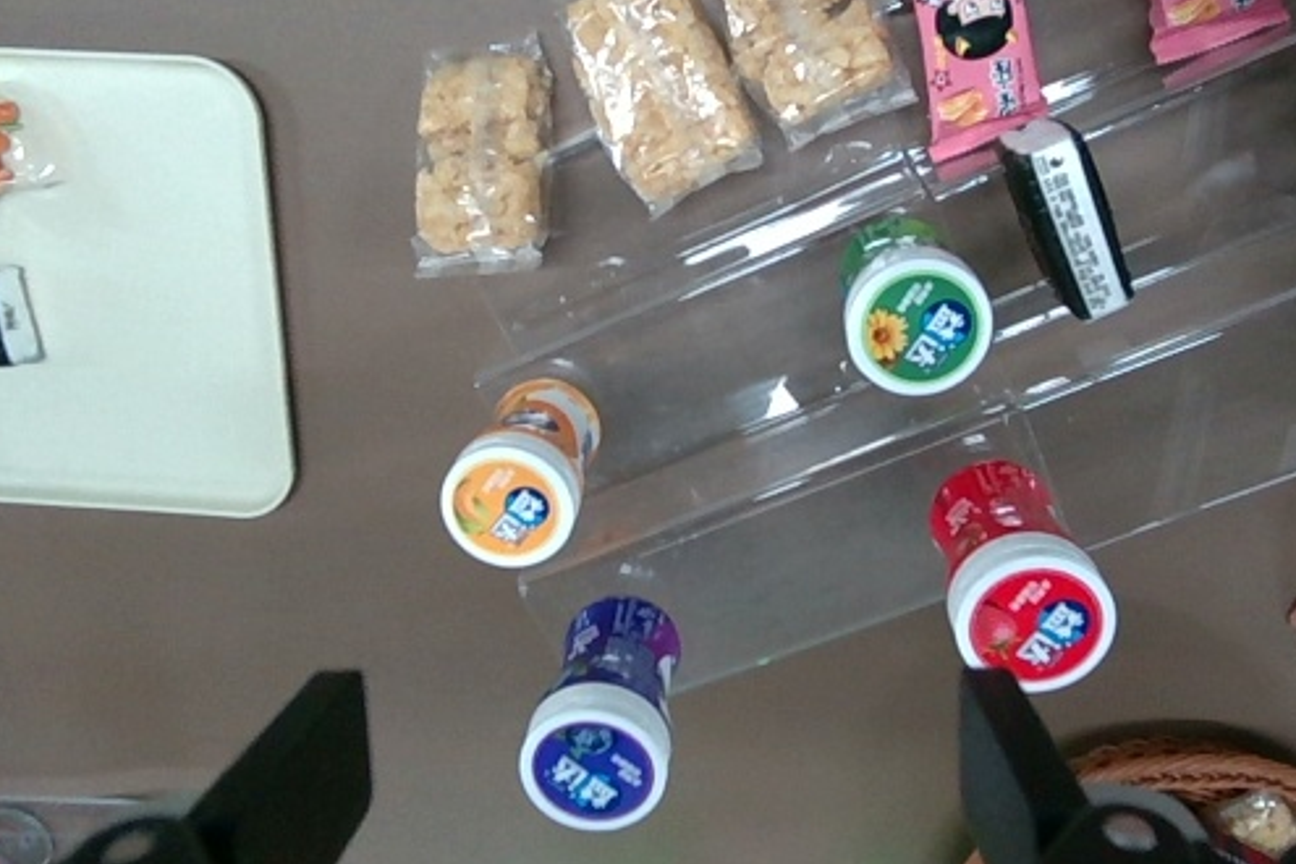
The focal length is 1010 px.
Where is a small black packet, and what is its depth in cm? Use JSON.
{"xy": [1053, 179], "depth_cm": 38.9}
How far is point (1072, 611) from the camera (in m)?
0.342
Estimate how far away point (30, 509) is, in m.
0.618
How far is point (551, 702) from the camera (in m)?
0.378
